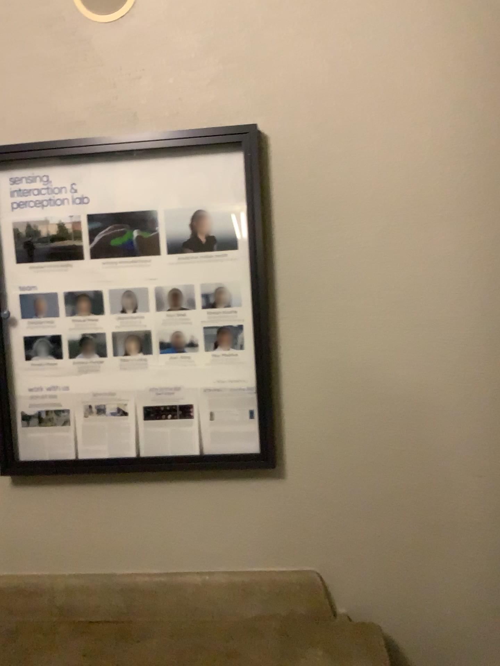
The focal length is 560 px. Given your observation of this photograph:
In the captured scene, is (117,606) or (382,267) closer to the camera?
(382,267)

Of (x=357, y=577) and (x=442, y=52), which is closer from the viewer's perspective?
(x=442, y=52)

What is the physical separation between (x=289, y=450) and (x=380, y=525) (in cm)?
39

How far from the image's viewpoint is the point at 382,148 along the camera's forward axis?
1788 mm

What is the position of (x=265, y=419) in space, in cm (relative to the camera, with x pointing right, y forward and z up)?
(6, 186, -31)

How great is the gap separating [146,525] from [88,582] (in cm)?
29

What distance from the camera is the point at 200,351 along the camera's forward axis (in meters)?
1.89

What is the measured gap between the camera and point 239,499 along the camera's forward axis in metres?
1.92

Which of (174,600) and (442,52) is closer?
(442,52)

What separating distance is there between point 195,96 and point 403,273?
89cm

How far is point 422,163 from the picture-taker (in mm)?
1777

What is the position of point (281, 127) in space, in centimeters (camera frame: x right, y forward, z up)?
(10, 181, 64)

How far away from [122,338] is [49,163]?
641 mm

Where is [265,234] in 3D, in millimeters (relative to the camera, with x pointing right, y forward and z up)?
(54, 1801, 294)

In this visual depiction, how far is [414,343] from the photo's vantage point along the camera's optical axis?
71.6 inches

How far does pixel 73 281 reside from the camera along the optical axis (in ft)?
6.30

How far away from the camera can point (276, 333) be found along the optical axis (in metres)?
1.85

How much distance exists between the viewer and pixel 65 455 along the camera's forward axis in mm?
1955

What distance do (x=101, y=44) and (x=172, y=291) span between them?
85 centimetres

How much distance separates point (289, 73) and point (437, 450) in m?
1.31

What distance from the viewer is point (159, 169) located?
6.13 feet
